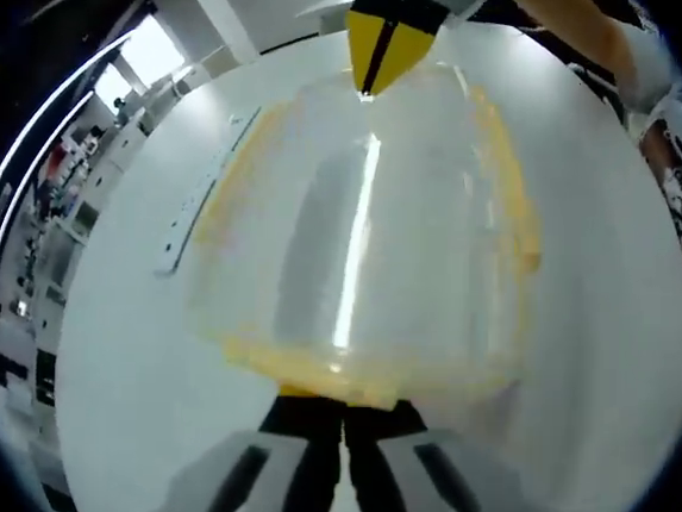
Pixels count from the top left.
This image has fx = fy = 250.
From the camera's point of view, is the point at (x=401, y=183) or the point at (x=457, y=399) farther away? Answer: the point at (x=401, y=183)
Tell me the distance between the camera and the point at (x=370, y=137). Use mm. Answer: 222mm
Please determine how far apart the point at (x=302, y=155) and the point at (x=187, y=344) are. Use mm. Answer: 211mm
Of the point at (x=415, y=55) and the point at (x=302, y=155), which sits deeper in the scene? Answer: the point at (x=302, y=155)
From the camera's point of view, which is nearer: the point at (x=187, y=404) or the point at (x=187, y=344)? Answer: the point at (x=187, y=404)
